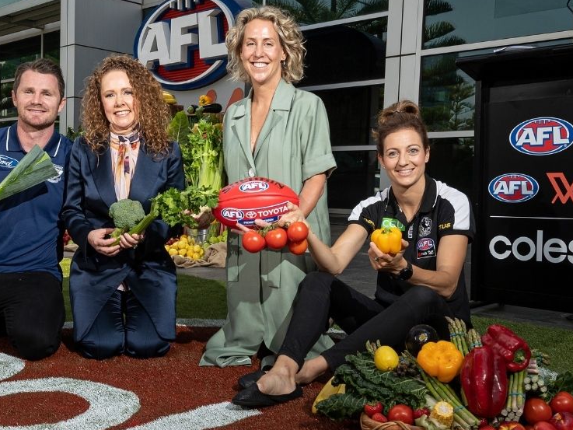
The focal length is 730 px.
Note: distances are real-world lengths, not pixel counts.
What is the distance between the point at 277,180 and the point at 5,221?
1655 millimetres

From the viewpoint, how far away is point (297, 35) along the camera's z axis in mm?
3927

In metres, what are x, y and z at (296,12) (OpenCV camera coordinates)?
(0.13, -3.49, 13.06)

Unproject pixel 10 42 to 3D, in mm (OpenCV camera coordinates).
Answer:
(-6881, -4276, 17839)

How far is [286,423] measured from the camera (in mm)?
2961

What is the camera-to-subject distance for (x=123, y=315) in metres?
4.11

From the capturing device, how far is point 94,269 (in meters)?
4.00

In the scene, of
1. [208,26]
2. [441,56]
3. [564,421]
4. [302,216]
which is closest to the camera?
[564,421]

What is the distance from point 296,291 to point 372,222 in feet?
1.71

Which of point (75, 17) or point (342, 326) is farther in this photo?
point (75, 17)

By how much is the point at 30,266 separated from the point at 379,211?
204 centimetres

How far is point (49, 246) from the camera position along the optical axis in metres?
4.24

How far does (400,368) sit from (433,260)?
0.74 metres

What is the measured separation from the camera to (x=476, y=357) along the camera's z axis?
8.77ft

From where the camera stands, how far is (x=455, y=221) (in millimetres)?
3542

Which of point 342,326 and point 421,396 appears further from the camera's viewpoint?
point 342,326

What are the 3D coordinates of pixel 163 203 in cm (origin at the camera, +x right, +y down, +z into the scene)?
(-62, -6, 364)

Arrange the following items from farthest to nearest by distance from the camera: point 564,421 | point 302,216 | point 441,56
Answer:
point 441,56 → point 302,216 → point 564,421

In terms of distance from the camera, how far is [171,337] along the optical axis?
405 centimetres

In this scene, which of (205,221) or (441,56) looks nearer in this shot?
(205,221)

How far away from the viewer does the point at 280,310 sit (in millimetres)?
3773

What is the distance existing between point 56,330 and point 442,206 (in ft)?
7.01

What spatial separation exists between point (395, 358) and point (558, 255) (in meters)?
2.81
